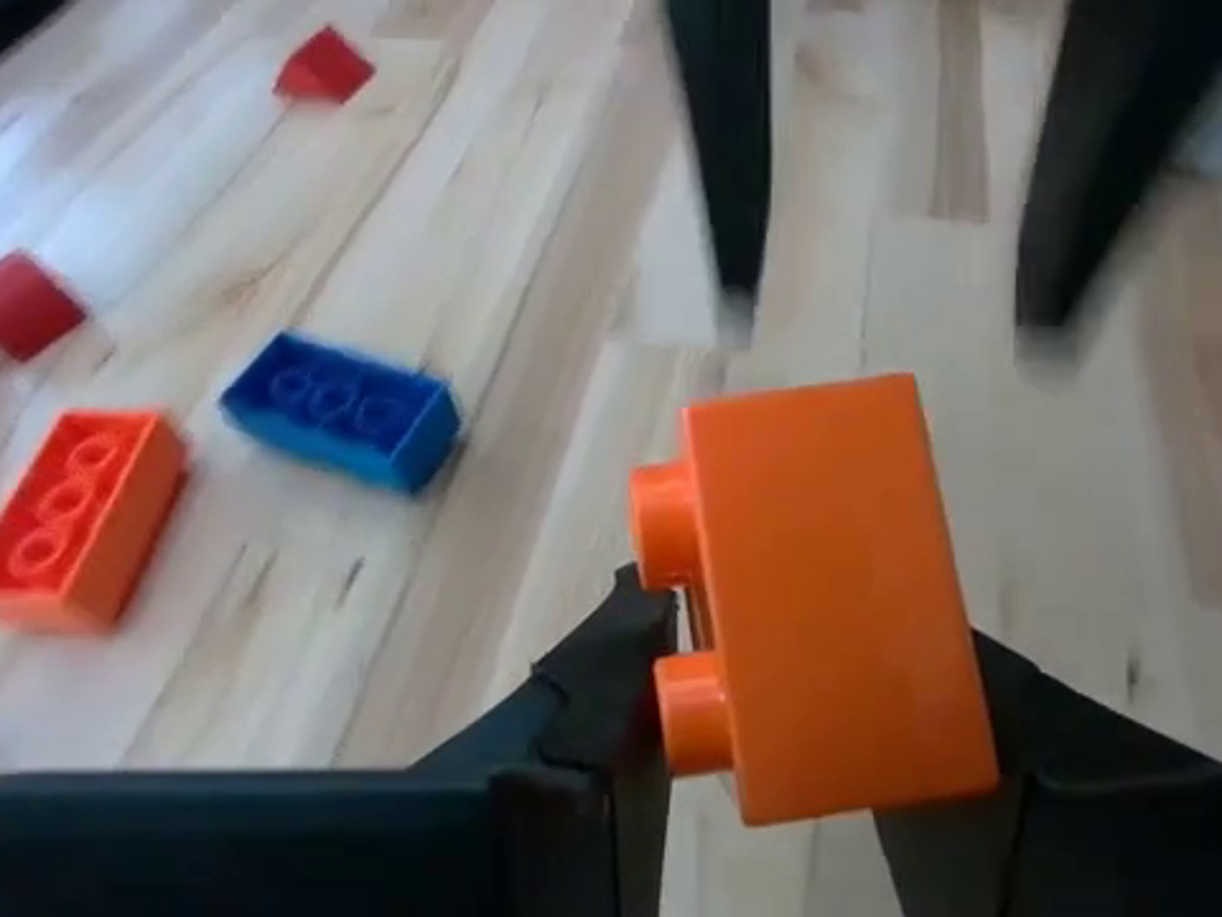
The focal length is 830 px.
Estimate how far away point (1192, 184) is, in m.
0.327
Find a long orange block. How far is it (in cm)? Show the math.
Pixel: (818, 699)
Opposite edges: (776, 392), (839, 811)
Size in pixels = √((839 − 776)² + (811 − 392)²) = 424 px
True size ≈ 3.3 cm
Depth = focal length × true size ÷ size in pixels = 830 × 3.3 ÷ 424 = 6.5 cm
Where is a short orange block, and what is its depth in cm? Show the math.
Pixel: (62, 559)
Opposite edges: (25, 627), (132, 413)
Size in pixels = √((132 − 25)² + (627 − 413)²) = 239 px
True size ≈ 6.5 cm
Depth = focal length × true size ÷ size in pixels = 830 × 6.5 ÷ 239 = 22.6 cm
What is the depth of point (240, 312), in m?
0.304
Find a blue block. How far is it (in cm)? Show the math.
Pixel: (360, 416)
Opposite edges: (241, 377), (451, 447)
Size in pixels = √((451 − 241)² + (447 − 377)²) = 221 px
True size ≈ 6.9 cm
Depth = focal length × true size ÷ size in pixels = 830 × 6.9 ÷ 221 = 25.9 cm
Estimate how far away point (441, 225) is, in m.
0.328
